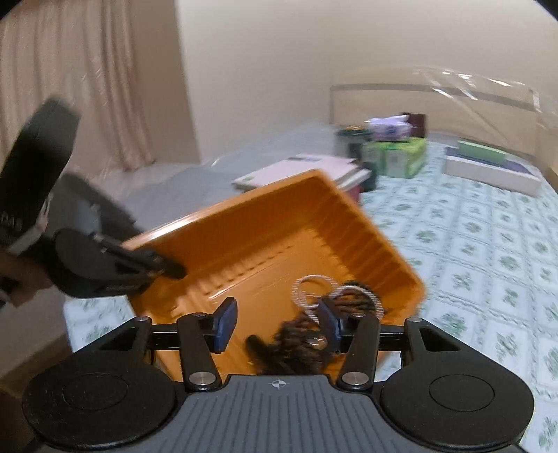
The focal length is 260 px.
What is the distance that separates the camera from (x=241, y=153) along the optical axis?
4.092ft

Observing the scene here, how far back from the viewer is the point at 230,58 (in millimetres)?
1153

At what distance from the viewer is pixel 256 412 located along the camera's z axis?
4.6 cm

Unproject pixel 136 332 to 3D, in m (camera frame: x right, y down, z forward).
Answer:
(-0.048, 0.032, 0.075)

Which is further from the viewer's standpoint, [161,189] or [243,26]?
[243,26]

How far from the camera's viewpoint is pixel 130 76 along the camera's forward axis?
1336mm

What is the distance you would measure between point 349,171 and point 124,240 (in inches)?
16.71

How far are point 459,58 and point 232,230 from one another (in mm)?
1948

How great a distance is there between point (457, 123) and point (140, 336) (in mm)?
1929

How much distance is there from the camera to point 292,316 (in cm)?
28.0

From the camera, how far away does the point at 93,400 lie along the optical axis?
3.9cm

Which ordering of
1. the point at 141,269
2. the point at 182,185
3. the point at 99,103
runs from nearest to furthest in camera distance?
the point at 141,269, the point at 182,185, the point at 99,103

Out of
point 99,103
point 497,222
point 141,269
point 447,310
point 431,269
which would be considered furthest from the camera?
point 99,103

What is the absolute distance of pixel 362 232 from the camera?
1.021 ft

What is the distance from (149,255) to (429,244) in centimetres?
43.3

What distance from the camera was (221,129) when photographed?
126.5 centimetres

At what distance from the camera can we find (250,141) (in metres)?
1.417

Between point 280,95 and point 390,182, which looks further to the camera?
point 280,95

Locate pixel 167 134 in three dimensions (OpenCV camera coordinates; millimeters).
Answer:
(-662, -634, 1370)

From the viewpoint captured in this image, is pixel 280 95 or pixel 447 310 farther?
pixel 280 95

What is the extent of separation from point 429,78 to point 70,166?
2.535 m

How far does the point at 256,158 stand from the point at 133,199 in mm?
557

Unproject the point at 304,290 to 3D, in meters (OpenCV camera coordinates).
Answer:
(0.032, 0.059, 0.303)
